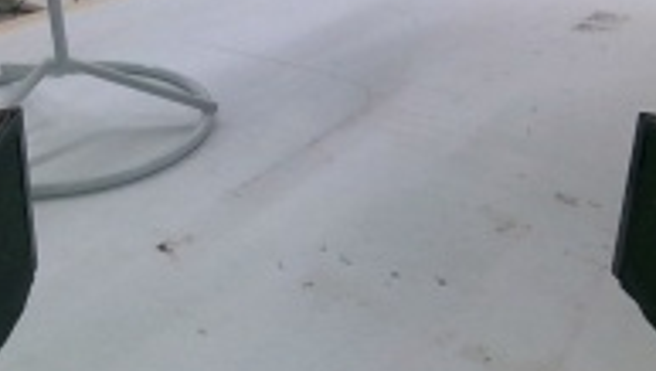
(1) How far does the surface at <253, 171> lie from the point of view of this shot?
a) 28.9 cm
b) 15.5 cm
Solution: a
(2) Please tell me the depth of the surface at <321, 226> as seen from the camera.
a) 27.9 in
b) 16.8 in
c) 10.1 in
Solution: c
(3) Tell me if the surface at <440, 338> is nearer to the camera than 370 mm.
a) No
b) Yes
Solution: b
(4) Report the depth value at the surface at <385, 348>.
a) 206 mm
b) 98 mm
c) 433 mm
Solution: a
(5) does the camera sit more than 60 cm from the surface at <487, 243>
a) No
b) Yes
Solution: a
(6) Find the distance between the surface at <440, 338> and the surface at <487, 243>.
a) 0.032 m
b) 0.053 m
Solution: b
